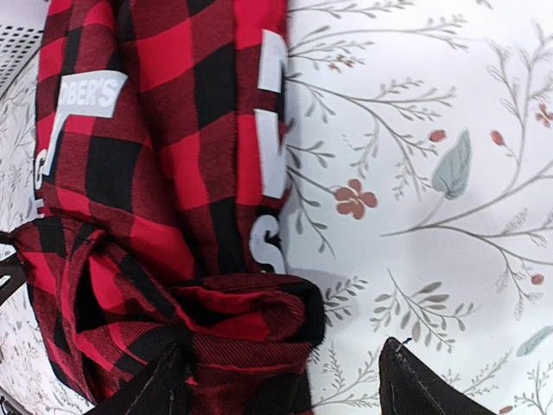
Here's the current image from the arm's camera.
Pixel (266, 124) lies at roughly twelve centimetres from the camera.
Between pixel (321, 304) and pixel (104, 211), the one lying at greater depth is pixel (104, 211).
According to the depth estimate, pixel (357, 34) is thirteen centimetres from the camera.
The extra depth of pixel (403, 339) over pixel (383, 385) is four centimetres.
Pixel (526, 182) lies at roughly ten centimetres from the camera.
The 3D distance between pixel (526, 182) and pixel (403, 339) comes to ten centimetres.
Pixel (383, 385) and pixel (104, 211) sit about sixteen centimetres from each other.
